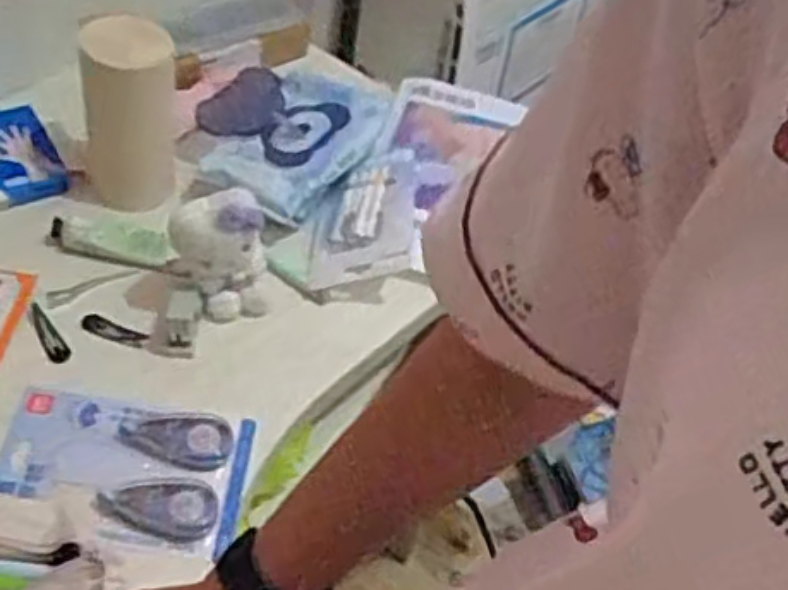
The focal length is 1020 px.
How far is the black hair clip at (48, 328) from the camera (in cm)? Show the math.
Endpoints: (30, 304), (67, 361)
Actual size ≈ 5.8 cm
Size in the image = sqrt((67 - 30)^2 + (361 - 304)^2) = 68 px
Depth = focal length * actual size / size in the image = 1020 * 5.8 / 68 = 87.0 cm
